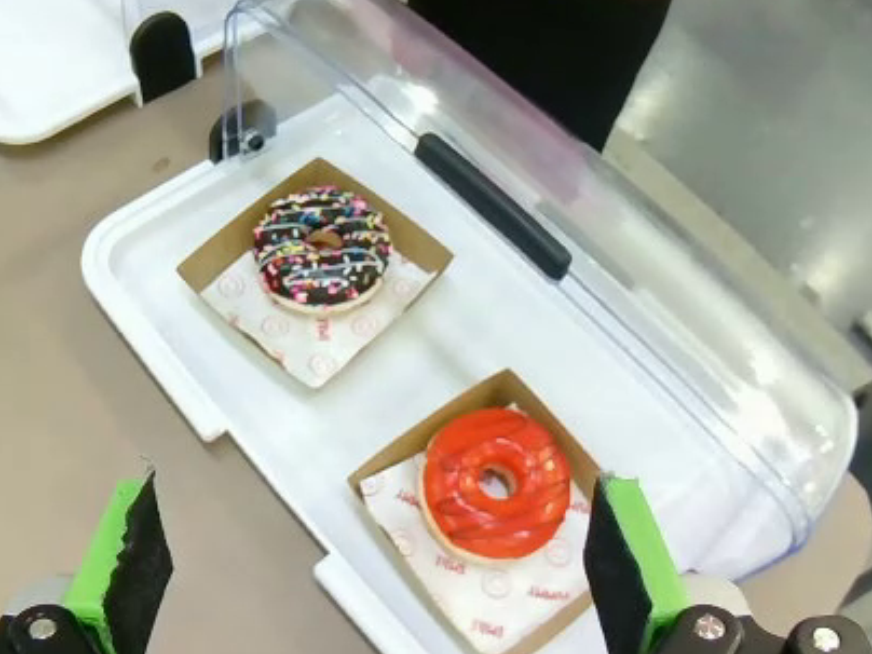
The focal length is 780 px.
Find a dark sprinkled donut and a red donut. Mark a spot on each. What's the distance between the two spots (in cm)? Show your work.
Dark sprinkled donut: at (322, 242), depth ≈ 52.2 cm
Red donut: at (499, 441), depth ≈ 45.0 cm
Difference across the image ≈ 16.1 cm
Depth difference = 52.2 - 45.0 = 7.2 cm
Total distance = √(difference across the image² + depth difference²) = √(16.1² + 7.2²) = 17.6 cm
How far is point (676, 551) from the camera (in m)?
0.453
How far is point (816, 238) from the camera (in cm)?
184.2
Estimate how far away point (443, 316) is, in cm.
53.8
